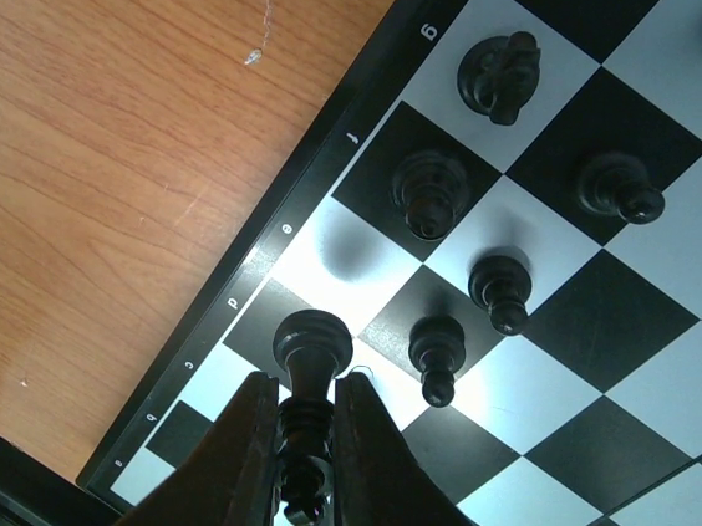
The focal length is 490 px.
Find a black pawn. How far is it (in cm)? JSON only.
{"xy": [437, 355], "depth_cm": 13.1}
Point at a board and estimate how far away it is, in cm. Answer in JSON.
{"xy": [570, 427], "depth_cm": 14.0}
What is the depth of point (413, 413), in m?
0.151
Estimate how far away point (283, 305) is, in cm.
14.8
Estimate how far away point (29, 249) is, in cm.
18.5
